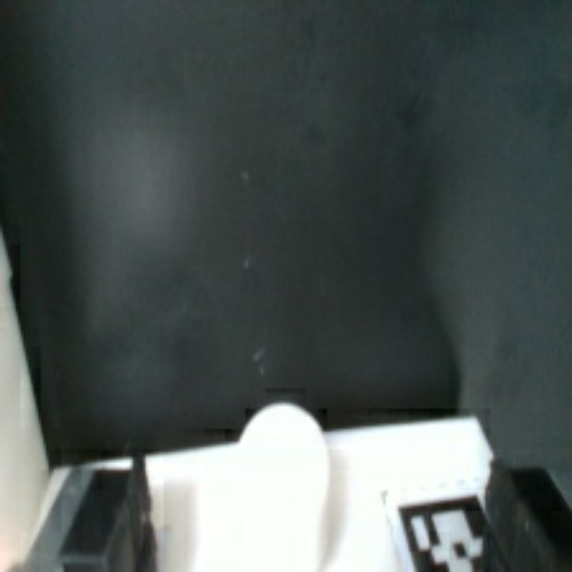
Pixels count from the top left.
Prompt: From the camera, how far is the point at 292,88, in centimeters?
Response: Estimated at 8.9 centimeters.

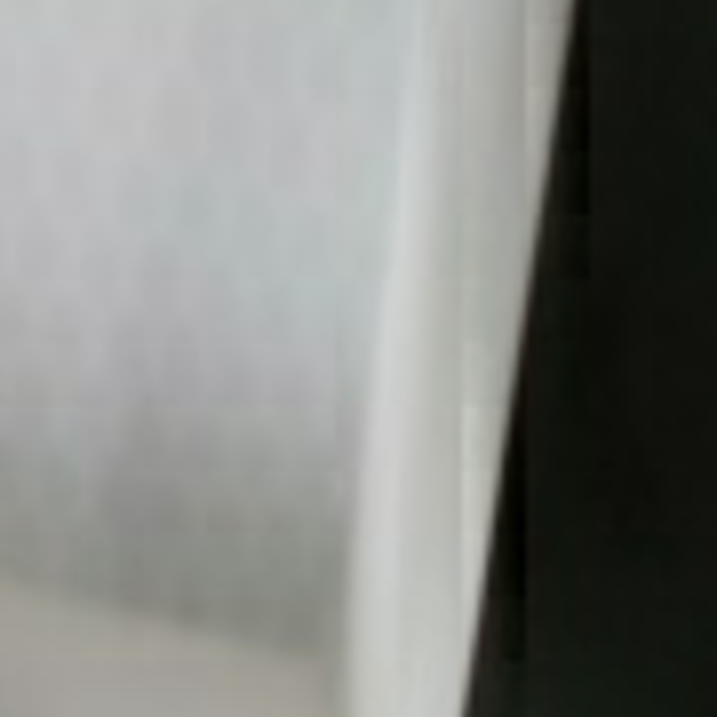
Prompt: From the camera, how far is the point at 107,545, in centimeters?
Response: Estimated at 15.1 centimeters.

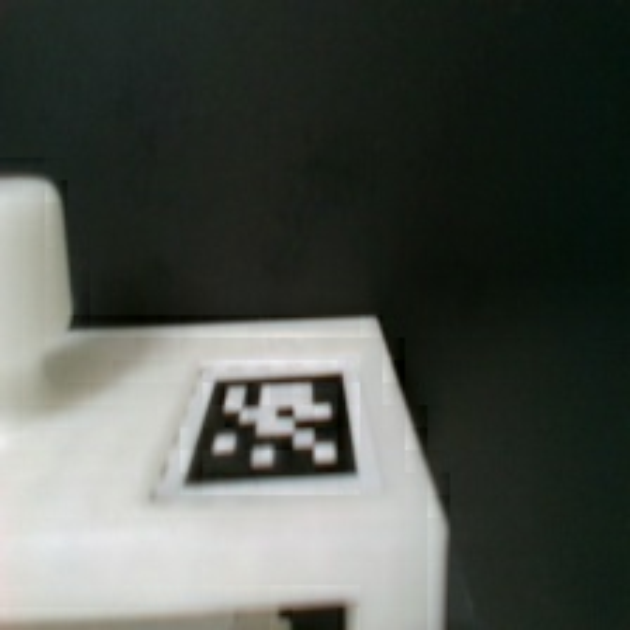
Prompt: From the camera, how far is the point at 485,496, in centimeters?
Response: Estimated at 9.5 centimeters.

